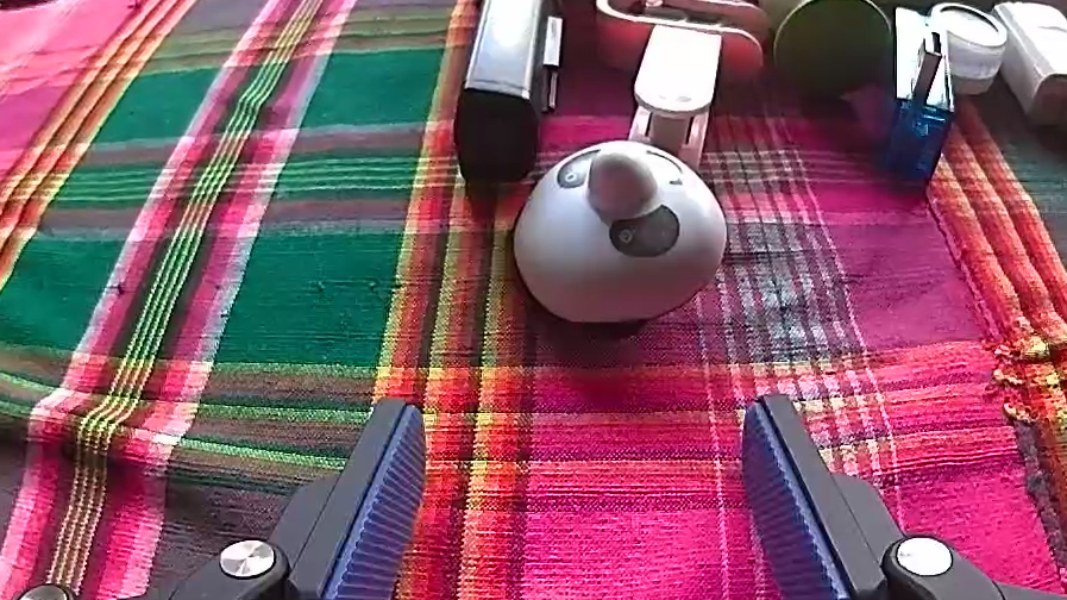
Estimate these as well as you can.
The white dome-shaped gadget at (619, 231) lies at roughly 13.6 centimeters from the camera.
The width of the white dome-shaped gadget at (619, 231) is 4.0 centimeters.
